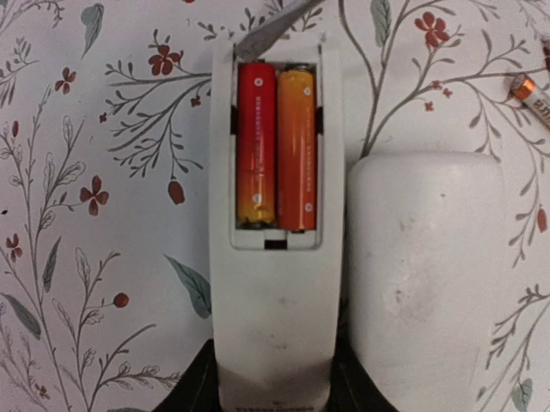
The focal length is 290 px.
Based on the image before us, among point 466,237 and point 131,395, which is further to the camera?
point 131,395

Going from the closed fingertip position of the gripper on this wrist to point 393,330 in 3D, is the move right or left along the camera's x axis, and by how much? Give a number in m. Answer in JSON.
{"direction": "right", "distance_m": 0.035}

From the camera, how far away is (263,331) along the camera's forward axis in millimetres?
75

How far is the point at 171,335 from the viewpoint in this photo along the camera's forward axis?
9.9cm

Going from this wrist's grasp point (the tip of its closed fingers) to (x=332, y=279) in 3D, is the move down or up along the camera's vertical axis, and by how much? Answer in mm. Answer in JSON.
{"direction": "up", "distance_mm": 32}

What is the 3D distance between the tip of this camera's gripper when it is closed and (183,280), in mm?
40

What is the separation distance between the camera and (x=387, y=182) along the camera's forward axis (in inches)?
2.97

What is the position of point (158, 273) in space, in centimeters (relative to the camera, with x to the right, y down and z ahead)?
(-4.1, 2.6, 9.9)

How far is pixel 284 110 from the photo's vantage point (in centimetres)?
7.3

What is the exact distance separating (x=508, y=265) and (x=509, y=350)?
0.143 ft

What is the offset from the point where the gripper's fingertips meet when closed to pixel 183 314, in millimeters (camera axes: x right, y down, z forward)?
(-33, -11, 5)

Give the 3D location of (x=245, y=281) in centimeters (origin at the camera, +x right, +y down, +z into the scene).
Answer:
(-0.7, 2.1, 7.4)

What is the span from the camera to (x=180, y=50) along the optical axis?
0.095 m

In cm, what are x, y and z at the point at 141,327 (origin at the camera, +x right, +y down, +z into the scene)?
(-5.2, 4.9, 10.0)

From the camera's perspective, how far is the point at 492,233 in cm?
7.4

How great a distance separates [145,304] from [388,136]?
10.6 centimetres

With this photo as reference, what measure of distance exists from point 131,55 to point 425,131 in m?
0.114

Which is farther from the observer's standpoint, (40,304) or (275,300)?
(40,304)

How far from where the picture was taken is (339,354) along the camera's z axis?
0.251 ft

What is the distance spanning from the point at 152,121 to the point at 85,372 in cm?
12.0

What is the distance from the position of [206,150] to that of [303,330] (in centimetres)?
6.4

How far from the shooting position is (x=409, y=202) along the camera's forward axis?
0.075 m

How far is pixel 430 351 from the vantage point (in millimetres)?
76

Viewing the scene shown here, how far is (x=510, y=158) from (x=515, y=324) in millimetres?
73

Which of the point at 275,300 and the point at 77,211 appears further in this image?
the point at 77,211
